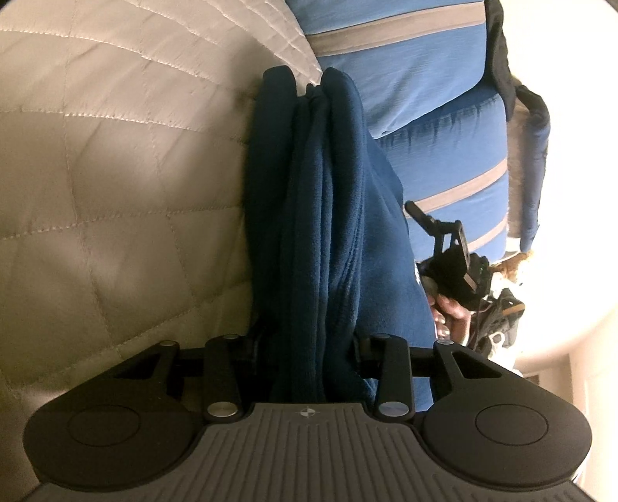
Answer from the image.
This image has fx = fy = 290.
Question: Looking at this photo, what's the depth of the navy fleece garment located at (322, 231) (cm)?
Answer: 11.6

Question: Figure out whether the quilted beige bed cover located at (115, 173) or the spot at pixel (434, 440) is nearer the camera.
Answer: spot at pixel (434, 440)

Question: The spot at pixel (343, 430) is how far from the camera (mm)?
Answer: 52

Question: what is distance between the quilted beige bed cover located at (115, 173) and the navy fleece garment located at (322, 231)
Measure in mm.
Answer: 83

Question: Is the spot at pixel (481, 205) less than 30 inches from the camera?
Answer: Yes.

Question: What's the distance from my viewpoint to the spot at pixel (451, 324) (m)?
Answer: 0.347

